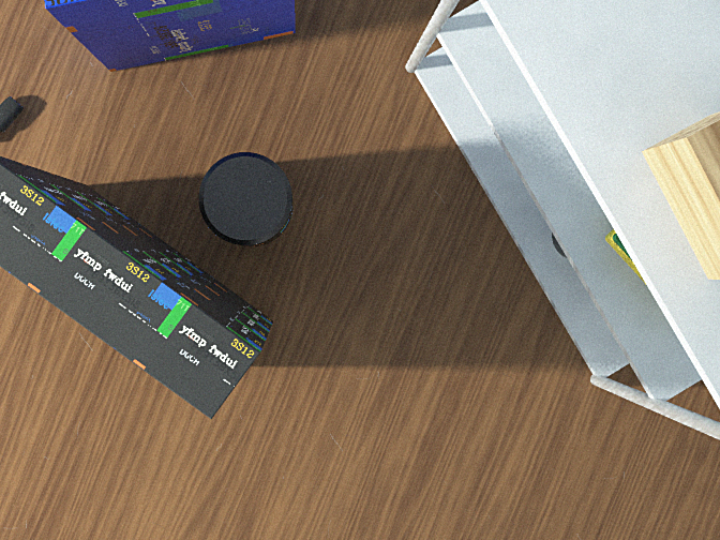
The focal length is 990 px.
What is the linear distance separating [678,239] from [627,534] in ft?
1.339

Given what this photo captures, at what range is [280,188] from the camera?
2.557ft

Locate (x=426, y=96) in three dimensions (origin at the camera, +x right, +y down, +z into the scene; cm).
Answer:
(6.0, -15.6, 89.6)

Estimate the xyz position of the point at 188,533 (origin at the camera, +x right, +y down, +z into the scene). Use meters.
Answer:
(-0.155, 0.237, 0.888)

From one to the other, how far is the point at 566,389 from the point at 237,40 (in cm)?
43.0

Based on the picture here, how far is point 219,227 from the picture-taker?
30.59 inches

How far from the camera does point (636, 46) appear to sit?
1.963 ft

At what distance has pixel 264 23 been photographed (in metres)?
0.824

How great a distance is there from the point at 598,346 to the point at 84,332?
1.513 ft

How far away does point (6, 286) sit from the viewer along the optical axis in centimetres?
87.6

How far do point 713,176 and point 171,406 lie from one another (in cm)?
53.1

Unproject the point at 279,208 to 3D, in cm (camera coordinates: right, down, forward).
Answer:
(-6.4, -4.9, 77.9)

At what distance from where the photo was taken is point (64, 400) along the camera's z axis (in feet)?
2.887

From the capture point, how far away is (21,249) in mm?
591

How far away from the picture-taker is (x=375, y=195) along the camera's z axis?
89.4cm

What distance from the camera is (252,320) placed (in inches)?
29.69
